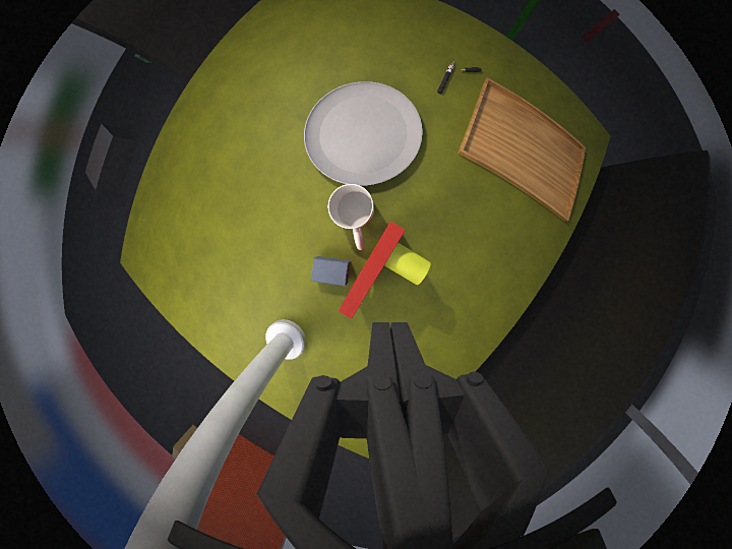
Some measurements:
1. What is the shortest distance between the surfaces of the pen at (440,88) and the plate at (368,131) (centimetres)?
6.9 cm
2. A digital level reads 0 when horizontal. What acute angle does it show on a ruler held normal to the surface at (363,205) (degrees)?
90°
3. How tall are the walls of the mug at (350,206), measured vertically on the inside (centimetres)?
6.4 cm
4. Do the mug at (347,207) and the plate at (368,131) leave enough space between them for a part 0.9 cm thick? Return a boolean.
False
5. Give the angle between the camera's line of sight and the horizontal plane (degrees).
78°
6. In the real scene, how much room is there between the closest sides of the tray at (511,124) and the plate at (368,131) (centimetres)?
7.4 cm
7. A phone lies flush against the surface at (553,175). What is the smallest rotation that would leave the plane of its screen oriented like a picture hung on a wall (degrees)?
90°
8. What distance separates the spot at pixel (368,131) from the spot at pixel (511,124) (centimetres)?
30.1 cm
